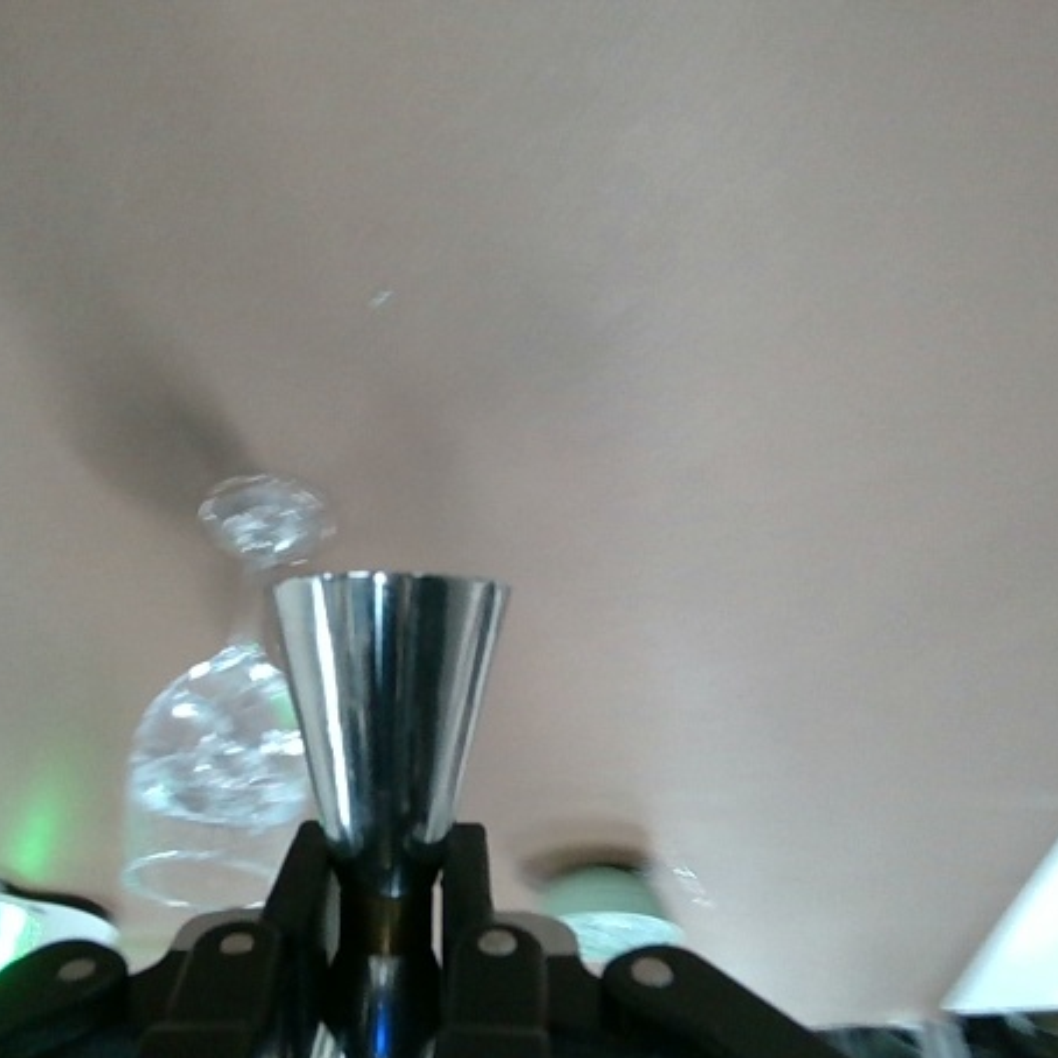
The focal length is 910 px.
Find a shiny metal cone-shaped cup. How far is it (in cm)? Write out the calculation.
Pixel: (388, 651)
Opposite edges: (369, 890), (392, 574)
Apparent size = √((392 - 369)² + (890 - 574)²) = 317 px
Physical size ≈ 4.8 cm
Depth = focal length × physical size / apparent size = 910 × 4.8 / 317 = 13.8 cm
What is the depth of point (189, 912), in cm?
94.6
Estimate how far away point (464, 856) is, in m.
0.145
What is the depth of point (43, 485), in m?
0.461
